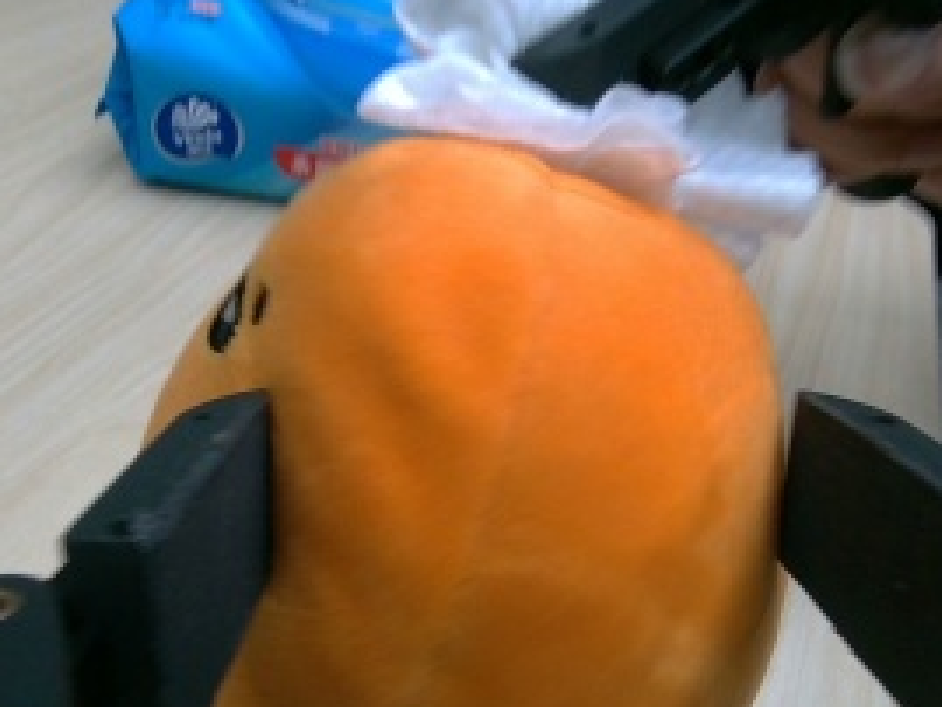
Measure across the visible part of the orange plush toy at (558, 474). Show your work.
Real size: about 6.1 cm
Edges: (274, 474), (779, 474)
Size in the image = 779 - 274 = 505 px
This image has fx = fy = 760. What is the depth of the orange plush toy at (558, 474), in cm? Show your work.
Depth = focal length * real size / size in the image = 760 * 6.1 / 505 = 9.2 cm
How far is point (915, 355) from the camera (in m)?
0.311
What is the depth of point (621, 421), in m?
0.082
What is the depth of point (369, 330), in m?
0.086
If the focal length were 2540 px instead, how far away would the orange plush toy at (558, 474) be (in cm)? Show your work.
Depth = focal length * real size / size in the image = 2540 * 6.1 / 505 = 30.7 cm
